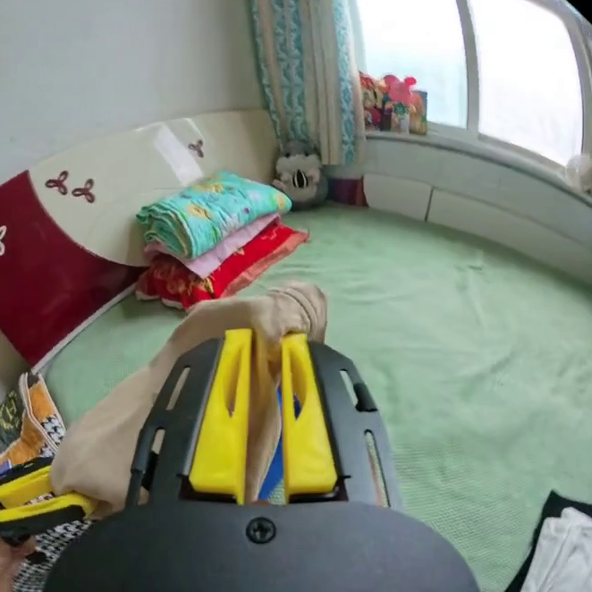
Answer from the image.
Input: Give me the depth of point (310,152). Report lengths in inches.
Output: 52.4 in
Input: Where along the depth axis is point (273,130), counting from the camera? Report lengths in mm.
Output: 1376 mm
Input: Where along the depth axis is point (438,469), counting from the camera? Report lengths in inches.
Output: 13.7 in
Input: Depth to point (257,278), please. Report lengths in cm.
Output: 89.6 cm
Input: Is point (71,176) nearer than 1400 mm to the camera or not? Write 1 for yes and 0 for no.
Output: 1
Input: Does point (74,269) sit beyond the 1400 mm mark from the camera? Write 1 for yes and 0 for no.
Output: 0
